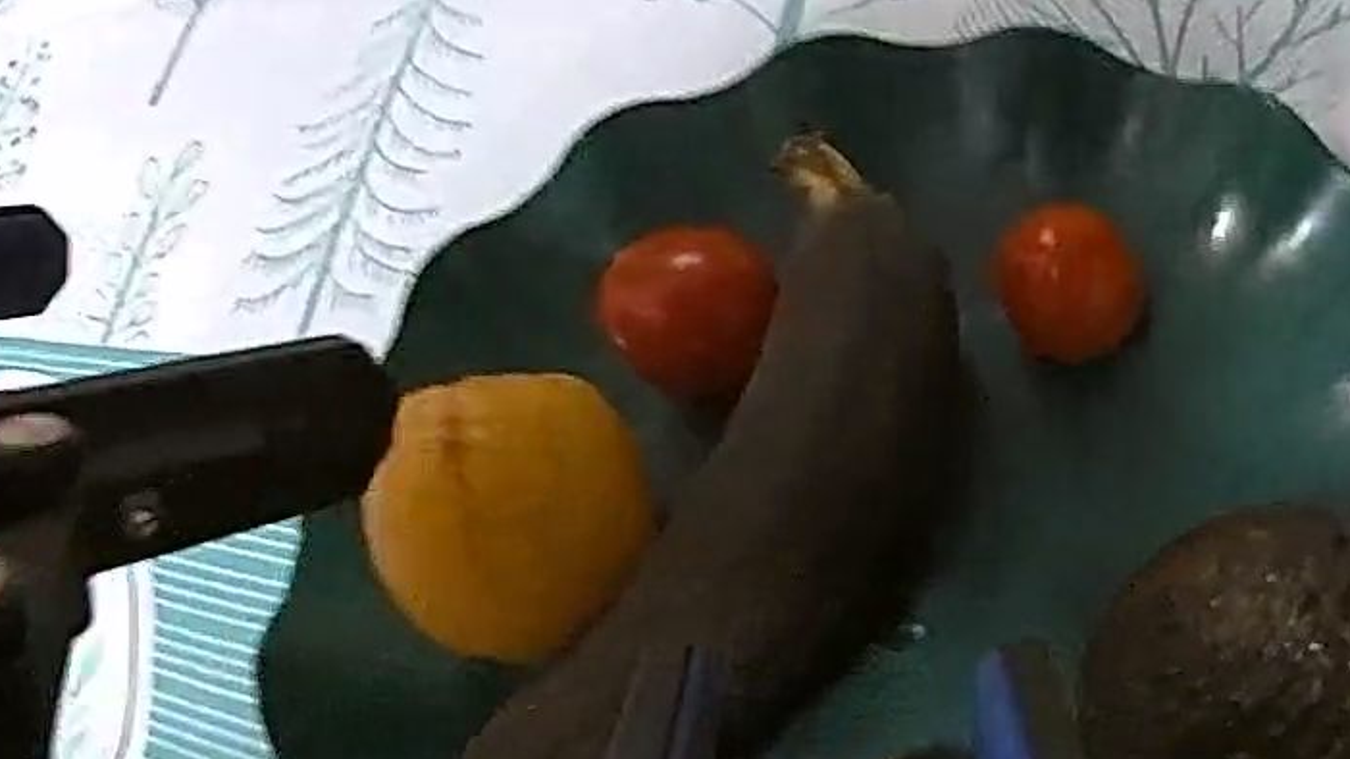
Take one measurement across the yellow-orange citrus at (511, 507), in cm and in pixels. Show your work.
Physical size ≈ 5.2 cm
Opposite edges: (455, 653), (564, 371)
Size in pixels = √((564 − 455)² + (653 − 371)²) = 302 px
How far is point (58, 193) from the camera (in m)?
0.331
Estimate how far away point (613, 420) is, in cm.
19.8
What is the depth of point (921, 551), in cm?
20.3
